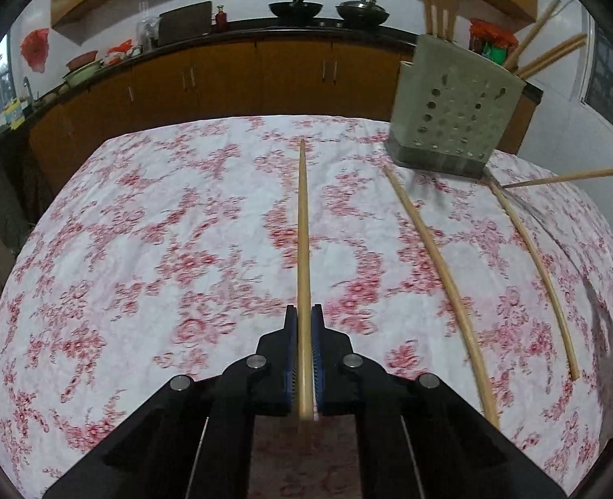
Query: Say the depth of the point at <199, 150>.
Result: Its depth is about 0.247 m.
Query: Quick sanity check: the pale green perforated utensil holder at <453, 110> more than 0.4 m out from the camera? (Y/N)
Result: N
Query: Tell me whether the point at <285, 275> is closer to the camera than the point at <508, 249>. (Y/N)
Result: Y
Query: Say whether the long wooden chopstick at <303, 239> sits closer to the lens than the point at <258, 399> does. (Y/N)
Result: N
